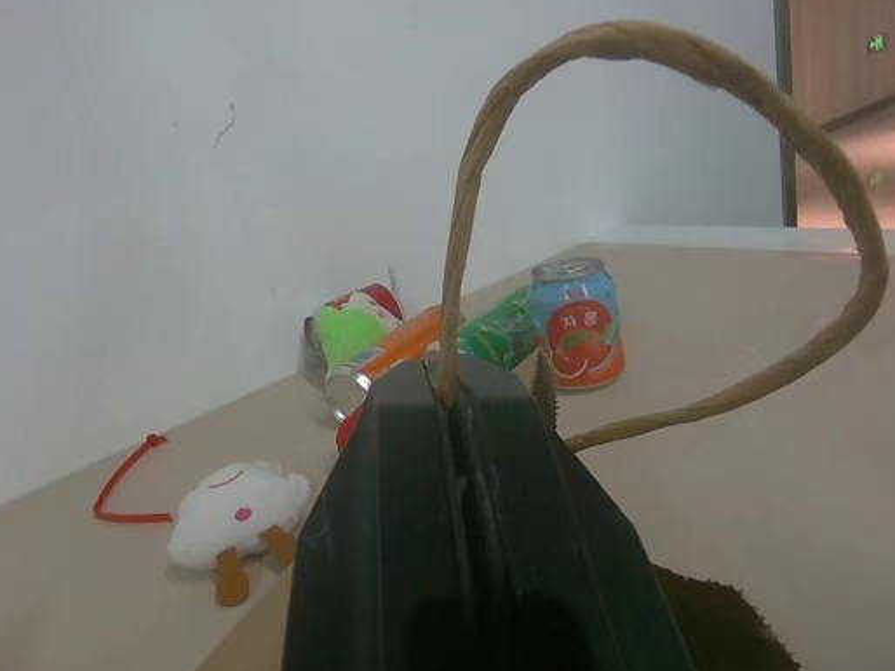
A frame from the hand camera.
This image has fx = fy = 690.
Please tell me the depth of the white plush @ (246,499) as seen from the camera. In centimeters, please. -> Maybe 41.3 centimeters.
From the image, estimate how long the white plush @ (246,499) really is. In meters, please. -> About 0.087 meters, I think.
